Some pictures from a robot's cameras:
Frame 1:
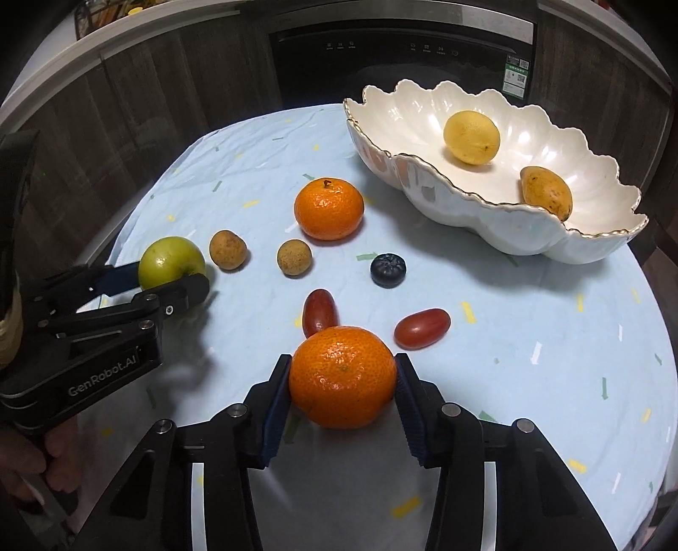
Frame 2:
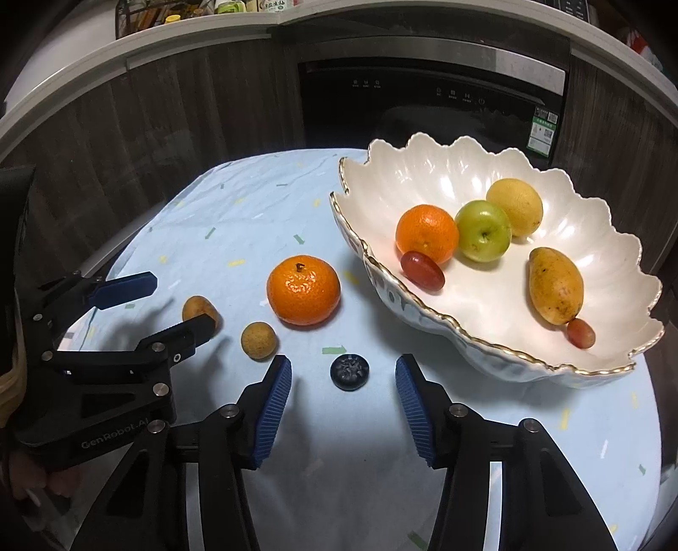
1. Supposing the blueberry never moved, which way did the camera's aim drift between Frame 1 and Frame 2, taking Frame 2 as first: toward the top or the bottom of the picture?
the bottom
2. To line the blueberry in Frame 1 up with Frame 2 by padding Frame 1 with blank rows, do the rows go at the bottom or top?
top
